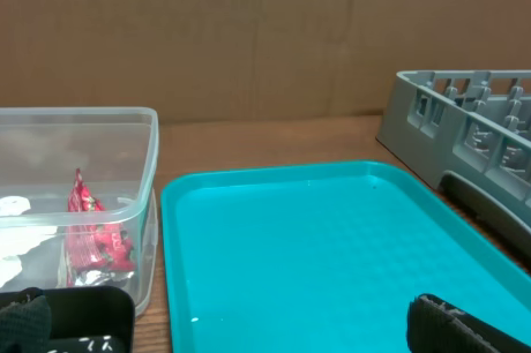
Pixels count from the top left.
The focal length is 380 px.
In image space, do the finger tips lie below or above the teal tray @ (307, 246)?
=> below
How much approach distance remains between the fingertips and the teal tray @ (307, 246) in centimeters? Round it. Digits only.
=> 22
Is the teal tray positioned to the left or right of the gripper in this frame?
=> right
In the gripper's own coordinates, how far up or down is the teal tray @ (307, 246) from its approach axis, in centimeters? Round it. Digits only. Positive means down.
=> 15
